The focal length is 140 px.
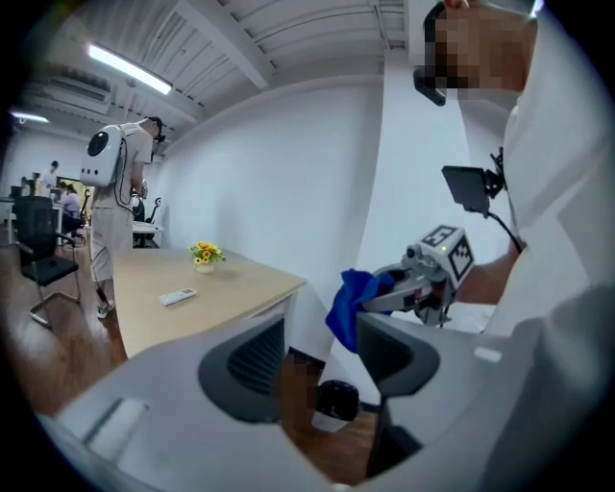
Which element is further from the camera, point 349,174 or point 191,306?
point 349,174

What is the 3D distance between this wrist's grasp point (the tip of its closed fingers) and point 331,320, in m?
0.144

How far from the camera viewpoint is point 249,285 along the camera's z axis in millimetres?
727

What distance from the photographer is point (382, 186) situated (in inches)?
24.68

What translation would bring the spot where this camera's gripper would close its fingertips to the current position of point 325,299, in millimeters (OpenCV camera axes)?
(95, 338, 874)

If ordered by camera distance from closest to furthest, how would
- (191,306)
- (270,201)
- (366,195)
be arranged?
(191,306) < (366,195) < (270,201)

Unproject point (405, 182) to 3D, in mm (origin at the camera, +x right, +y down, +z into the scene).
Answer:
(447, -295, 586)

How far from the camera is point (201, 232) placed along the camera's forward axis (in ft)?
4.999

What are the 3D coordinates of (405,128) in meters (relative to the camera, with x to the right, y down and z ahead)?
(0.507, -0.617, 0.564)

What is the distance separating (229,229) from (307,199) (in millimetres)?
856

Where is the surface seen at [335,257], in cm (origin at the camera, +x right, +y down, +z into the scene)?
(16.9, 8.7, 95.7)

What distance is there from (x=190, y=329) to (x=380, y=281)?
497 millimetres

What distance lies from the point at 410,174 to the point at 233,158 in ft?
5.378

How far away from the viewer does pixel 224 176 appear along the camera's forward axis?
1382mm

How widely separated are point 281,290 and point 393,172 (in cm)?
84.7

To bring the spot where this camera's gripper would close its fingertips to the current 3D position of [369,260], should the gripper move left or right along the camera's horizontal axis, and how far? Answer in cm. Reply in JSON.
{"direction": "right", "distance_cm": 26.9}

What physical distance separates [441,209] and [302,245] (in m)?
0.855

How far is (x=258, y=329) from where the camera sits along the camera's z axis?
82mm

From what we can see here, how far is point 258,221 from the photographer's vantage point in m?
1.180

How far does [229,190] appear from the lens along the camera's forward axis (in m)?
1.338

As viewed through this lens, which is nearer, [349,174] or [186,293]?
[186,293]

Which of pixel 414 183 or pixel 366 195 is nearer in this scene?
pixel 414 183

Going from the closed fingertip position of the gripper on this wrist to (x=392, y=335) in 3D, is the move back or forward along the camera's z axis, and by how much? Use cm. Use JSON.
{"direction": "back", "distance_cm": 4.3}

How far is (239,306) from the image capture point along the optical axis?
52.2 cm

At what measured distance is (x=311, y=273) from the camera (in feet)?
3.332

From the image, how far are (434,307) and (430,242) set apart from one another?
4.52 inches

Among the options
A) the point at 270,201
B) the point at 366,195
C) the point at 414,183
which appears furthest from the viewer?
the point at 270,201
